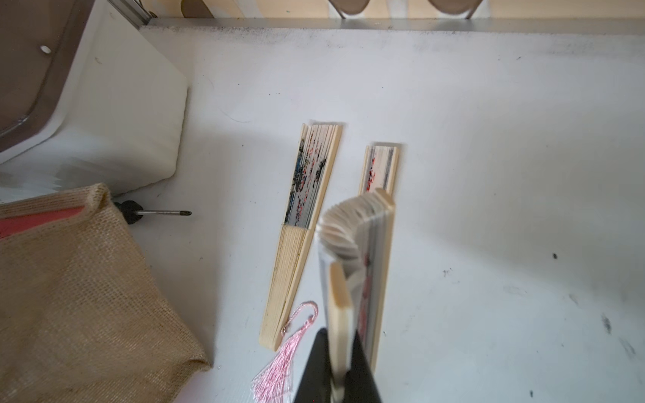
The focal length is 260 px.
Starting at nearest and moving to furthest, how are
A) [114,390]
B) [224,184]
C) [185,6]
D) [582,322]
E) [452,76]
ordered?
[582,322], [114,390], [452,76], [224,184], [185,6]

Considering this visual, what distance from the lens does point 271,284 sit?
0.248m

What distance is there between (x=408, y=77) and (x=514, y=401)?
266 mm

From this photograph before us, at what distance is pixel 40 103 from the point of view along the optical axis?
230 mm

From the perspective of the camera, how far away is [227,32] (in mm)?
418

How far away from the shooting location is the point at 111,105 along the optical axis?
280 mm

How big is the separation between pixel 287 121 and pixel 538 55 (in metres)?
0.254

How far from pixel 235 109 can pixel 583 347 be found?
0.399 m

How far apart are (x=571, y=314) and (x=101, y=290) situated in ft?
1.069

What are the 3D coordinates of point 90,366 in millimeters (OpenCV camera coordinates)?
(-163, 108, 184)

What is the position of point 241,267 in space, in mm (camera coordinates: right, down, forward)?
(-84, 64, 270)

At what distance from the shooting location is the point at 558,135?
0.647 ft

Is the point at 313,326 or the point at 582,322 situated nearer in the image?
the point at 582,322

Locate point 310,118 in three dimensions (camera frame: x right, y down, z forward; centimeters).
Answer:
(-1.3, -9.0, 29.7)

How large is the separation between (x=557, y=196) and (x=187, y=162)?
0.399 m

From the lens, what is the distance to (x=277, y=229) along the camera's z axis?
10.49 inches

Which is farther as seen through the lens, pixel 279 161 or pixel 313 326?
pixel 279 161

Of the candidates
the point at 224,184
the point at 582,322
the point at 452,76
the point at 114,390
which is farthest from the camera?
the point at 224,184

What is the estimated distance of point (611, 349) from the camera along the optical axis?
5.95 inches

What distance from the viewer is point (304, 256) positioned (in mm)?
246

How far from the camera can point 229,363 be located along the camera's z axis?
9.59 inches

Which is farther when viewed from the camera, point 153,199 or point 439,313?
point 153,199
